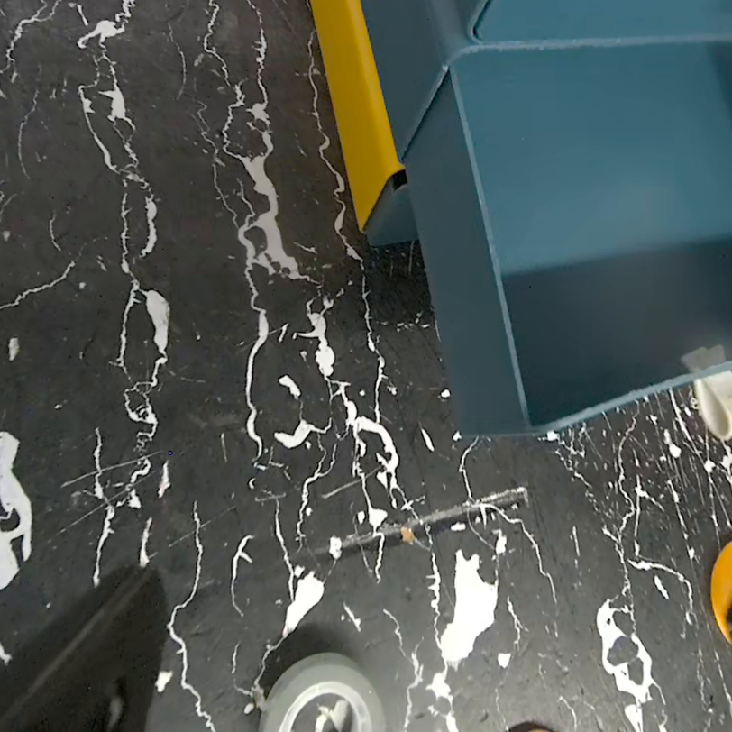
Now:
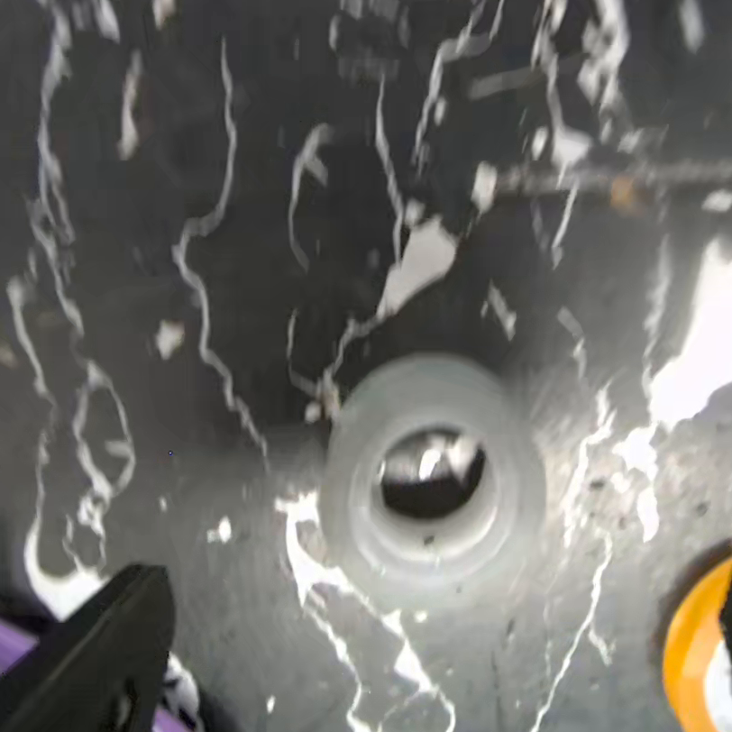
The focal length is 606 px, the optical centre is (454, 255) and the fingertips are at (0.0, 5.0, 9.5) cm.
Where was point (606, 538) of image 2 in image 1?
out of view
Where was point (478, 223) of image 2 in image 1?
[334, 568]
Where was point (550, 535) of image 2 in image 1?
out of view
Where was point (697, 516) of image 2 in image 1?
[482, 722]
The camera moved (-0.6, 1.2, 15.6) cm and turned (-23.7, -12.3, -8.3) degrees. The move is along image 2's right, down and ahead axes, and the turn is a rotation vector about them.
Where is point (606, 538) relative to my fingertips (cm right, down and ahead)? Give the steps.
In image 1: out of view, so can't triangulate
Estimated depth ≈ 14.8 cm
Right of the camera ≈ 3.7 cm
Down from the camera ≈ 6.5 cm
Offset = (right, down, depth) - fingertips = (3.7, 6.5, 14.8) - (0.0, 5.0, 9.5) = (3.7, 1.5, 5.3) cm
Between the fingers? no
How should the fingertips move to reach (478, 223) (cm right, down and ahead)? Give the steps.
In image 1: (334, 568)
Lens distortion: small, but non-square pixels can throw off triangulation
Estimated depth ≈ 13.6 cm
Right of the camera = (x - centre x) * depth / focal length = (478 - 454) * 13.6 / 606 = 0.5 cm
Down from the camera = (y - centre y) * depth / focal length = (223 - 255) * 13.6 / 606 = -0.7 cm
Offset = (right, down, depth) - fingertips = (0.5, -0.7, 13.6) - (0.0, 5.0, 9.5) = (0.5, -5.7, 4.1) cm
Between the fingers? no
